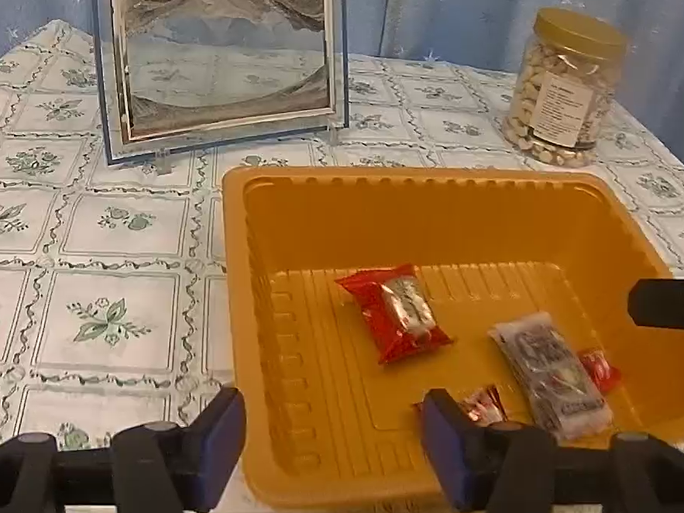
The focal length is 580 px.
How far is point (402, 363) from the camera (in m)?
0.328
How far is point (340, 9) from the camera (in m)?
0.470
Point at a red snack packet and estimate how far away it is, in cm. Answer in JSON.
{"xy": [391, 299], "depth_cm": 32.4}
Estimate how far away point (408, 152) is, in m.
0.512
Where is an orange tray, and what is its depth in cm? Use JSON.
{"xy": [499, 247], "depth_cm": 39.5}
